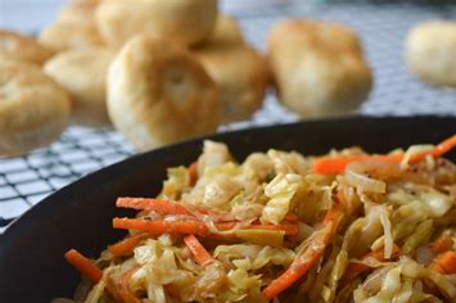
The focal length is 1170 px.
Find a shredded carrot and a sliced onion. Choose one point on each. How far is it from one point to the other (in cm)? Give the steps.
Shredded carrot: pixel (393, 158), depth ~ 47.6 cm
Sliced onion: pixel (364, 181), depth ~ 45.1 cm
Gap across the image ~ 1.7 cm
Depth gap = 47.6 - 45.1 = 2.5 cm
Straight-line distance = sqrt(gap across the image**2 + depth gap**2) = sqrt(1.7**2 + 2.5**2) = 3.0 cm
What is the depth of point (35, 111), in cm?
55.8
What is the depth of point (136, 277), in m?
0.417
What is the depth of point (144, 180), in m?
0.473
